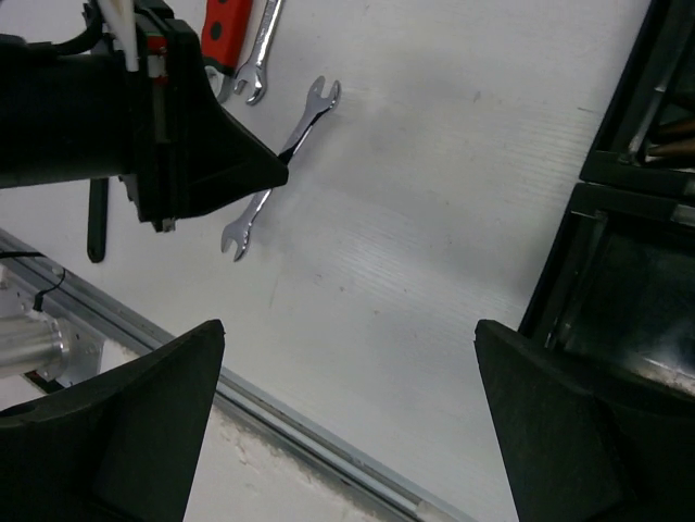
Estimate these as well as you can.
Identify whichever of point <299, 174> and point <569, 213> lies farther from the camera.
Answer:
point <299, 174>
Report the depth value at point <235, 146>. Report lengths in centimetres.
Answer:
24.4
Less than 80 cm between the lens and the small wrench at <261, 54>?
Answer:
yep
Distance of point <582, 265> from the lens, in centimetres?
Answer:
20.9
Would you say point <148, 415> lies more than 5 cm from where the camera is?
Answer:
yep
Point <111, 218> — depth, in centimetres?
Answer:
43.2
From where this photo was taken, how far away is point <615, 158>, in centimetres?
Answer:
19.8
